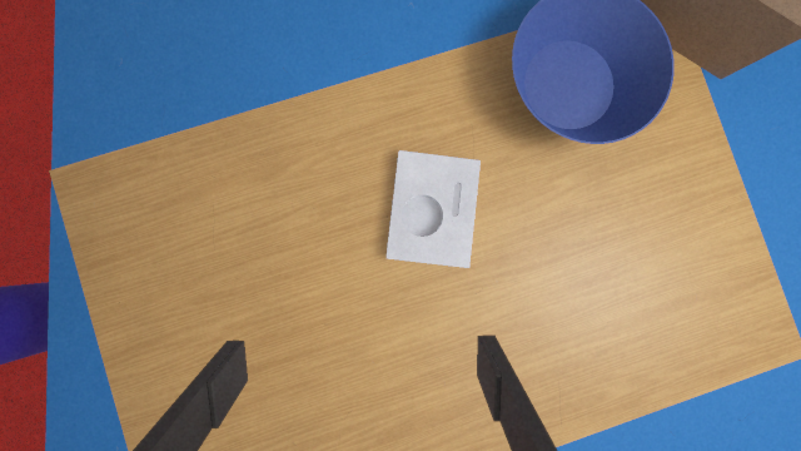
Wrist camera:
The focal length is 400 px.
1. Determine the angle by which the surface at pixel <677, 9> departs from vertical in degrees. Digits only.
0
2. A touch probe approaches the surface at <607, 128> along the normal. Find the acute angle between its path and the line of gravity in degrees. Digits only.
60
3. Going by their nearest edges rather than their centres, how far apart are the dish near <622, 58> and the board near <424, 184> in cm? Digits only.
6.2
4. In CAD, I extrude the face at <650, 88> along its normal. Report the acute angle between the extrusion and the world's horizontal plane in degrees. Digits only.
29
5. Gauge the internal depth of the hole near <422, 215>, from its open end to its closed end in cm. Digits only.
1.3
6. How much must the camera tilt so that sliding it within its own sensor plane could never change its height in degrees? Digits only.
4
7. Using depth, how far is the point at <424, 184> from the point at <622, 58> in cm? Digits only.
23.4
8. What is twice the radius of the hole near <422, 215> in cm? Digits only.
4.0
